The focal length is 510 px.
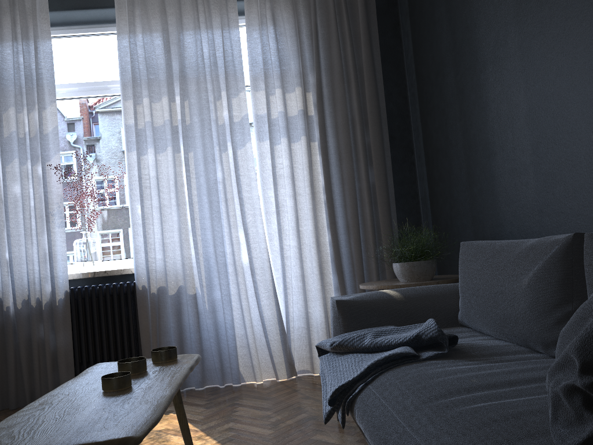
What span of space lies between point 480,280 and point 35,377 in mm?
2846

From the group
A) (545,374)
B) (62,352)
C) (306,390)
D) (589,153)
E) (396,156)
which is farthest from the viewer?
(396,156)

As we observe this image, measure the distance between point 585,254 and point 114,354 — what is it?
298 cm

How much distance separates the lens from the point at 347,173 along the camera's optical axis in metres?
3.55

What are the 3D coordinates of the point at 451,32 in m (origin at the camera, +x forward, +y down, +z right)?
(2.97, -1.15, 0.90)

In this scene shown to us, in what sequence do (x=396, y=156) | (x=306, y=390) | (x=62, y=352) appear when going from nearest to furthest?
(x=306, y=390) < (x=62, y=352) < (x=396, y=156)

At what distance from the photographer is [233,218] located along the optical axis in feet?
11.3

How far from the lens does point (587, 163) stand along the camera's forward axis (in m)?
1.88

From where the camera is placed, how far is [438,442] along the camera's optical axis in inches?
43.2

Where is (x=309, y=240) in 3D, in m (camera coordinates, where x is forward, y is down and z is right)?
(3.53, 0.06, 0.09)

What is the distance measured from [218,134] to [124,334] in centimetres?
149

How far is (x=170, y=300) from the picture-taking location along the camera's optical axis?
3.41 m

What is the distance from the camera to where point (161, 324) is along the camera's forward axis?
11.3 feet

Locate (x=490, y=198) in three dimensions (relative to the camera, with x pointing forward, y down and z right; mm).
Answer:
(2680, -168, 1011)

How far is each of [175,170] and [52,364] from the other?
150 cm

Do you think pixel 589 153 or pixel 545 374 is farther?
pixel 589 153

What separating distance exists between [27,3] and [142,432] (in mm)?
3632

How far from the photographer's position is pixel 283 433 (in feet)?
7.74

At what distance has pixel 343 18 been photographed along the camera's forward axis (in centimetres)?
364

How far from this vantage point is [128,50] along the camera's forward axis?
139 inches

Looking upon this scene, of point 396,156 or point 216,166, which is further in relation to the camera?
point 396,156

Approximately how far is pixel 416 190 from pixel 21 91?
9.26 ft

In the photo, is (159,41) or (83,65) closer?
(159,41)
